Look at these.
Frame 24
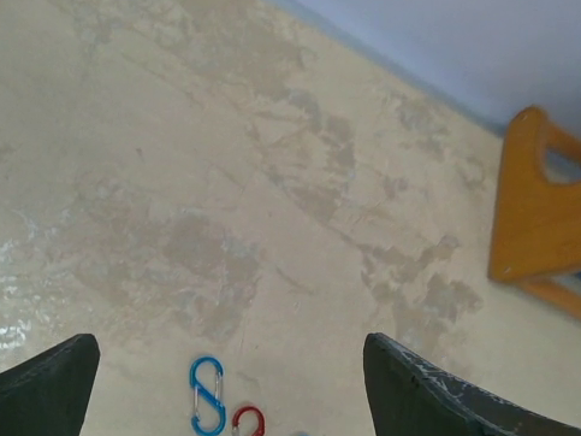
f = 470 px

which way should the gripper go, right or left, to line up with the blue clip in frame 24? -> left
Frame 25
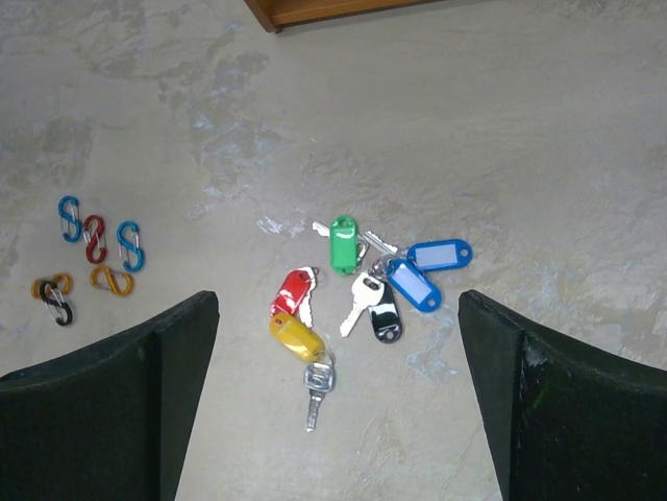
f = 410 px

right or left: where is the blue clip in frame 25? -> left
